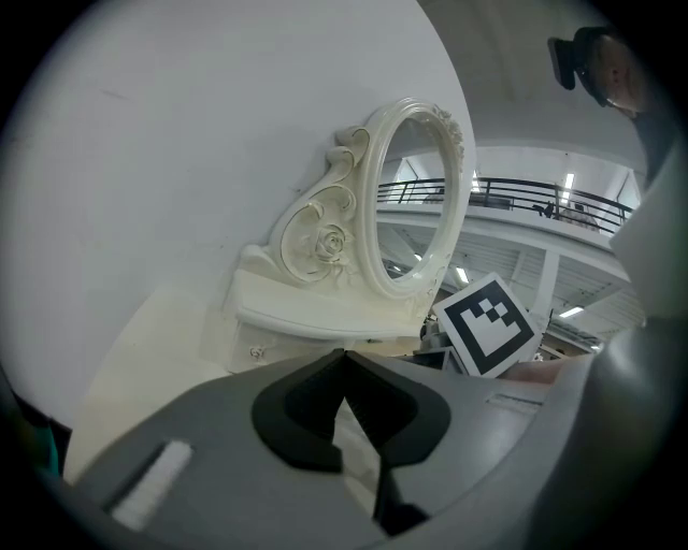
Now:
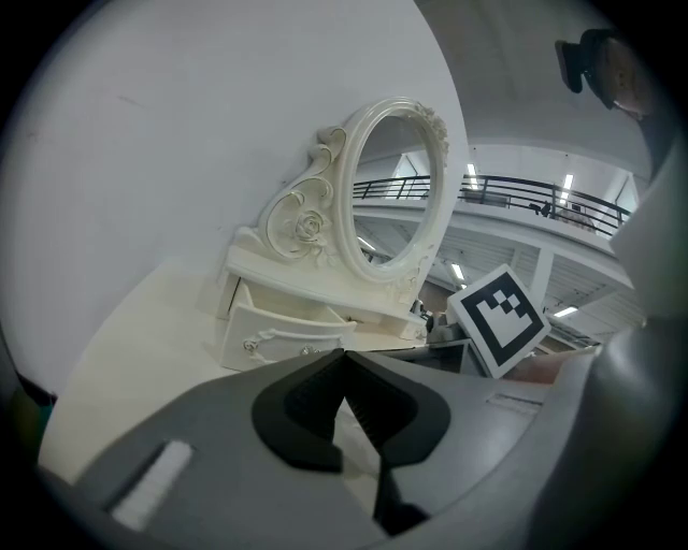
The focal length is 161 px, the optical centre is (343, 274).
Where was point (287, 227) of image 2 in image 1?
[305, 244]
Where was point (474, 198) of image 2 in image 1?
[477, 201]
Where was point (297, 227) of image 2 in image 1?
[317, 245]
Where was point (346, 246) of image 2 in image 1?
[369, 262]
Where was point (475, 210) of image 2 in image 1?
[480, 213]
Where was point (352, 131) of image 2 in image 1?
[375, 133]
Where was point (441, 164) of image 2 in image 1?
[456, 169]
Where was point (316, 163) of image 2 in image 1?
[335, 169]
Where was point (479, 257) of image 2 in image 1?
[484, 260]
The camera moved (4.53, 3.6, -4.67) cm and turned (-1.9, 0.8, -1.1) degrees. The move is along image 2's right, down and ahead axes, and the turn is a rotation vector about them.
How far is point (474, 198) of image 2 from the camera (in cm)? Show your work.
In image 1: (477, 201)
Lens distortion: too large to triangulate
Depth ~ 264.7 cm
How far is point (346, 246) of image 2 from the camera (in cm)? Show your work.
In image 1: (369, 262)
Lens distortion: small
Corrected for the turn = (369, 262) rotated by (1.9, -0.8, 1.1) degrees = (367, 257)
Shift in x = 367 - 346 = 21 px
Pixels from centre = 367 - 343 = 24 px
Depth = (focal length * move right - pixels from centre * move ahead) / shift = (161 * 4.53 - 24 * (-4.67)) / 21 = (729.33 - (-112.08)) / 21 = 841.41 / 21 = 40.1 cm
